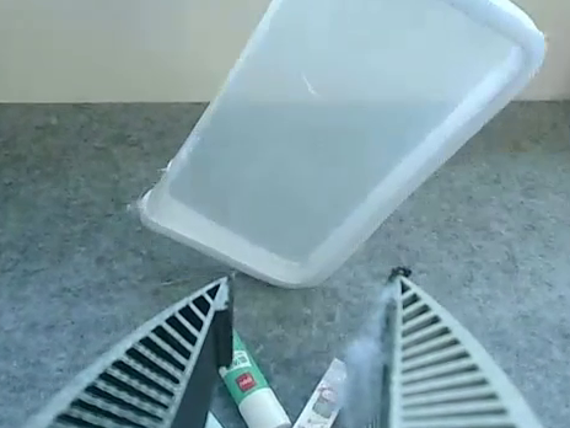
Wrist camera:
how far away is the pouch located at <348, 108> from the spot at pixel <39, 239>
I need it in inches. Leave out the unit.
8.9
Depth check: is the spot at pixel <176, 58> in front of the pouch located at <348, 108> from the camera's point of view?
Nope
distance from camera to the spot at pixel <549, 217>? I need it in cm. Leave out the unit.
46.5
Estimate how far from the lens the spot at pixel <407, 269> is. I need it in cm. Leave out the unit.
38.0
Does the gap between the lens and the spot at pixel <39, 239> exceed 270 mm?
Yep
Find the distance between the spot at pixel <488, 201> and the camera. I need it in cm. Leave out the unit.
47.0
